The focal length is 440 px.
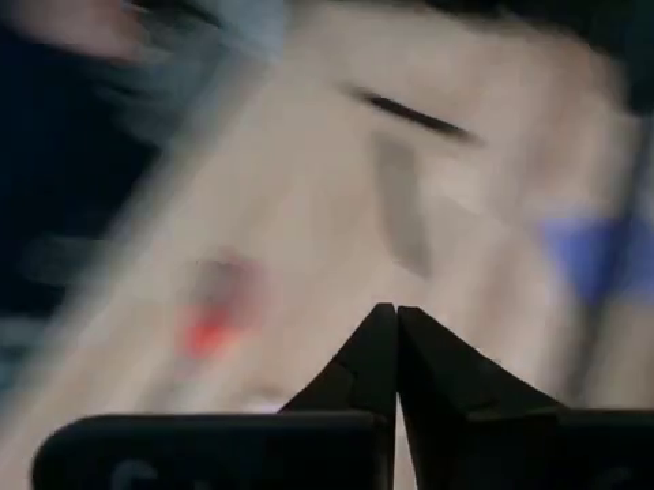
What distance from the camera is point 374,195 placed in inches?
16.50

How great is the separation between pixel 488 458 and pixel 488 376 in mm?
18

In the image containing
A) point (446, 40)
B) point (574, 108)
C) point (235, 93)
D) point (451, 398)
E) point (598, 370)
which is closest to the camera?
point (451, 398)

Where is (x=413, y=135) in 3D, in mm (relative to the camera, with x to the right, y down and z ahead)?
(86, -108, 430)

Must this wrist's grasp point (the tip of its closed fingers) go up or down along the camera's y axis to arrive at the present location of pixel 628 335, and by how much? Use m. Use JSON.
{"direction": "down", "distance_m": 0.043}

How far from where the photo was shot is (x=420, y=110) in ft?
1.445

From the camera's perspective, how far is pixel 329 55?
20.96 inches

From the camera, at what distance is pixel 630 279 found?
0.978 feet

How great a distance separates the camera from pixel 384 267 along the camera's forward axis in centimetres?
38.2

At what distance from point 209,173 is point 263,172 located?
0.249 ft

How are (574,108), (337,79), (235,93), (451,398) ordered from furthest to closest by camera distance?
1. (235,93)
2. (337,79)
3. (574,108)
4. (451,398)

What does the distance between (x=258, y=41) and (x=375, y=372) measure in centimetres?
62.0

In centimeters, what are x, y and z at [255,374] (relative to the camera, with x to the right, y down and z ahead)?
(-6.2, 11.3, 39.0)

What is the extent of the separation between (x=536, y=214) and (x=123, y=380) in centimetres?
41.3

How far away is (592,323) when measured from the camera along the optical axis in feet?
0.979

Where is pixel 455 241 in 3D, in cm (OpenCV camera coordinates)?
(10.9, -0.3, 36.6)

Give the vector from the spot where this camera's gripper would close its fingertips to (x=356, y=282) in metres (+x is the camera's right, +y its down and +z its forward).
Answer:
(0.008, 0.014, 0.280)

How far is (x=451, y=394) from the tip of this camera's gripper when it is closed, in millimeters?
46

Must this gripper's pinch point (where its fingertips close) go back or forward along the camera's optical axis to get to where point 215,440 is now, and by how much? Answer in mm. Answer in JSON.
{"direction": "back", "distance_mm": 73}

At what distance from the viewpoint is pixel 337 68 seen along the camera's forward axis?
0.515 m

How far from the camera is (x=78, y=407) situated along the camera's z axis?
45.4cm

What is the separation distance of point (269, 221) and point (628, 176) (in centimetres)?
32.4

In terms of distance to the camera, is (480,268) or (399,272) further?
(399,272)

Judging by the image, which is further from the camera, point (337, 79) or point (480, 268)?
point (337, 79)

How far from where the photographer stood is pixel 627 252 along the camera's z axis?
30.6 cm

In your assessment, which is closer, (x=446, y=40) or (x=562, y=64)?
(x=562, y=64)

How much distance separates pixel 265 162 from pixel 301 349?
21.9 cm
